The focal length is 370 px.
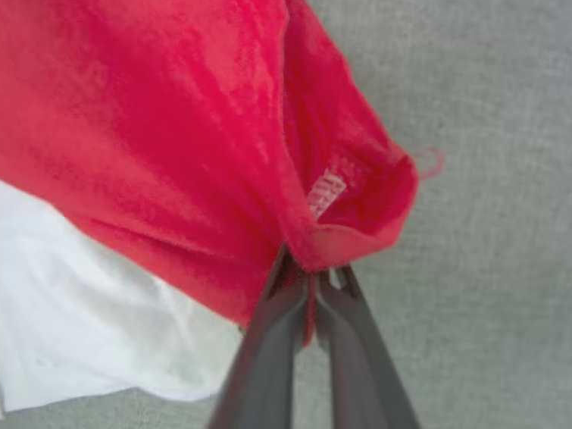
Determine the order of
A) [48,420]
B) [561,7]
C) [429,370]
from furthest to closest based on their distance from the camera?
[48,420]
[429,370]
[561,7]

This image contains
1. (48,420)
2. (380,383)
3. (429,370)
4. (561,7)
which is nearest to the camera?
(380,383)

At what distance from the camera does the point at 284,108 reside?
118 mm

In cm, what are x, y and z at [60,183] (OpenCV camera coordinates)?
(-7.2, -1.0, 12.2)

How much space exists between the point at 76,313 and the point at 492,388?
0.527 ft

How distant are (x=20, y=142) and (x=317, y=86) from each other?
97 mm

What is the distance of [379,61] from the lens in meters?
0.12

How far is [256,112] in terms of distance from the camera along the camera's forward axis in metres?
0.12

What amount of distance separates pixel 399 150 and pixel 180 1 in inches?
3.30

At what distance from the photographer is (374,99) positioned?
123 mm

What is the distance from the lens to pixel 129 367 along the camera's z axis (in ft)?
0.43

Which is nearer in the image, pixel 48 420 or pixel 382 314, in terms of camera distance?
pixel 382 314

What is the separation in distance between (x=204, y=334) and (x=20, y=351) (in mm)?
78

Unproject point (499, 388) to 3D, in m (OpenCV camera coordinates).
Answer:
(0.087, 0.071, 0.144)

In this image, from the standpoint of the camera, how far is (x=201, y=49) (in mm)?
118

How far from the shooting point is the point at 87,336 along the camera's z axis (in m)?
0.13

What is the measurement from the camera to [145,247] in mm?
123

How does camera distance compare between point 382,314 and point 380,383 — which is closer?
point 380,383

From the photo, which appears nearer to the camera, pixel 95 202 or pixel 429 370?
pixel 95 202

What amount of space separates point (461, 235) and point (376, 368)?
8.6 cm

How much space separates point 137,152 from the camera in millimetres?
123

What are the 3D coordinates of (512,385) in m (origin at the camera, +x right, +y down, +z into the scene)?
(0.092, 0.070, 0.144)

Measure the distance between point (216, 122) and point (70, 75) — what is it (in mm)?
49
